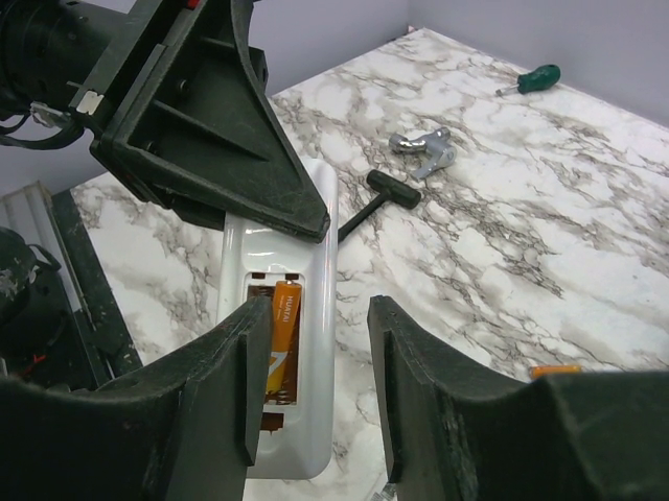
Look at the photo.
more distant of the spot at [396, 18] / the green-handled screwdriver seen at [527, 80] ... spot at [396, 18]
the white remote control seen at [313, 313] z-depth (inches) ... 6.4
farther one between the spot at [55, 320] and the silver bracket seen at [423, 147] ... silver bracket seen at [423, 147]
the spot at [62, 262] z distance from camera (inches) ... 19.9
